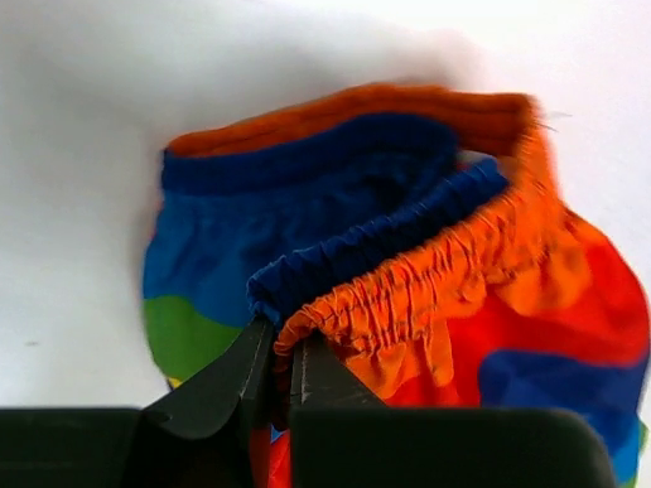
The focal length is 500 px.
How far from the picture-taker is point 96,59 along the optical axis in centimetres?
18.4

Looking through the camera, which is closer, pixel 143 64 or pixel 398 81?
pixel 143 64

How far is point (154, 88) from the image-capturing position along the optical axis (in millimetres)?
195

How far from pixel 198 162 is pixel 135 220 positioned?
4.4cm

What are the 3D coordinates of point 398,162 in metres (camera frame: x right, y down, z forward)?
(0.032, -0.036, 0.224)

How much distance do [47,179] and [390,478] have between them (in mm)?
219

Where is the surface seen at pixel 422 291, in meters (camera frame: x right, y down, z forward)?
(0.028, 0.014, 0.147)

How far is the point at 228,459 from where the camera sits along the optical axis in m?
0.076

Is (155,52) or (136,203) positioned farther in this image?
(136,203)

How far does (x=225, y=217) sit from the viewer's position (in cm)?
23.3

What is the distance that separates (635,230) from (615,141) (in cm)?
7.6

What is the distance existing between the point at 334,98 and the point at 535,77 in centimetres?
9.4

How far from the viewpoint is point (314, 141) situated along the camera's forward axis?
0.219 metres

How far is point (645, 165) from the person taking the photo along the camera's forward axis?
0.279 metres

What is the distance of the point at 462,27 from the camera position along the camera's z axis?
20.8 centimetres

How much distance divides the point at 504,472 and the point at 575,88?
0.814 ft

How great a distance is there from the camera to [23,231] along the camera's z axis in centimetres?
21.9

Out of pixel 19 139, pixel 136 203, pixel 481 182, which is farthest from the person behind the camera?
pixel 136 203

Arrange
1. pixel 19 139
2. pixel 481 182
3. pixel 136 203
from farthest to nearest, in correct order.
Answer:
1. pixel 136 203
2. pixel 19 139
3. pixel 481 182

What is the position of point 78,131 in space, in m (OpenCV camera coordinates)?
(-0.100, -0.045, 0.198)

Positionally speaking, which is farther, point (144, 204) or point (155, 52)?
point (144, 204)

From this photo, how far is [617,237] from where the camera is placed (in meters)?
0.311

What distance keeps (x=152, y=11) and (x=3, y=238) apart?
4.87 inches
